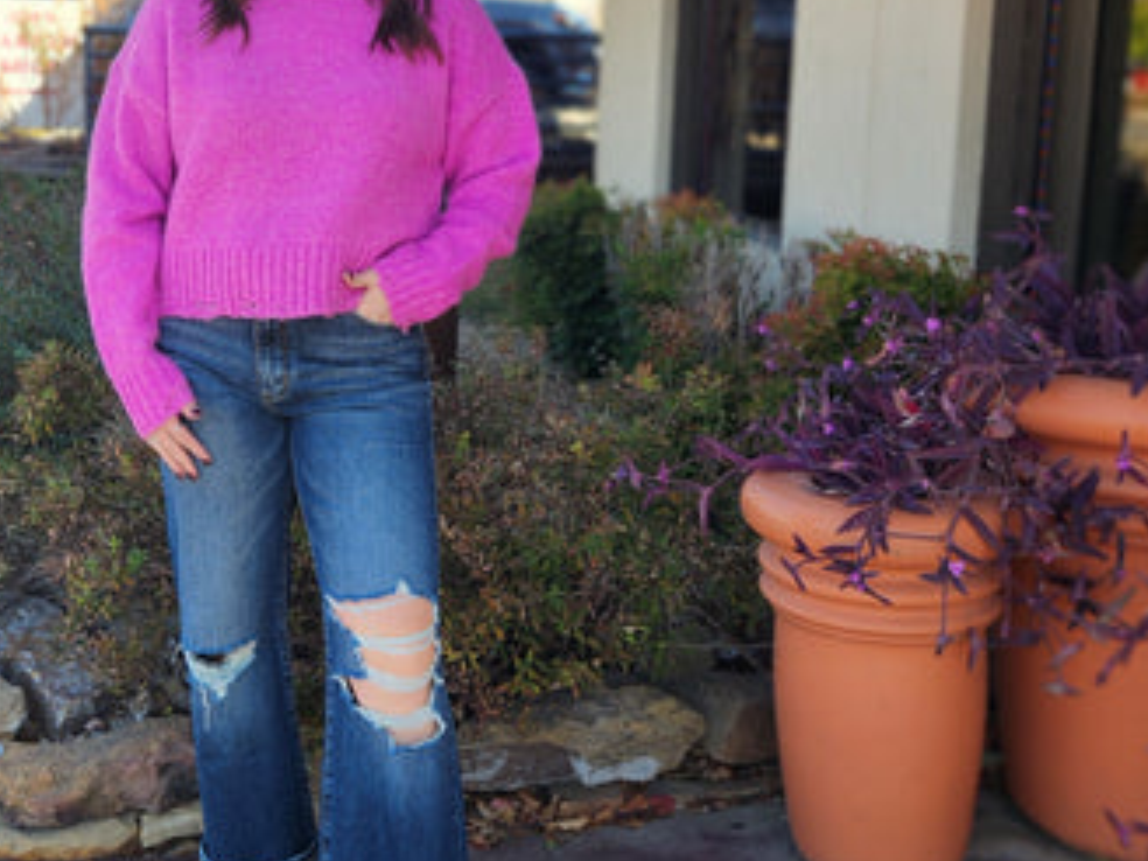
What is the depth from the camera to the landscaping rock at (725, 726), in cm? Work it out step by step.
Edge pixels: (733, 671), (733, 768)
True size across the line of sight ≈ 20.7 cm
Size in pixels = 768 - 671 = 97 px
Focal length ≈ 1340 px
Distance from the camera = focal length × true size / size in pixels = 1340 × 20.7 / 97 = 286.0 cm
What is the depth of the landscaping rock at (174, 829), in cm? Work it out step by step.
Edge pixels: (138, 837), (202, 819)
True size across the line of sight ≈ 13.0 cm
Size in pixels = √((202 - 138)² + (837 - 819)²) = 66 px
Distance from the camera = focal length × true size / size in pixels = 1340 × 13.0 / 66 = 263.9 cm
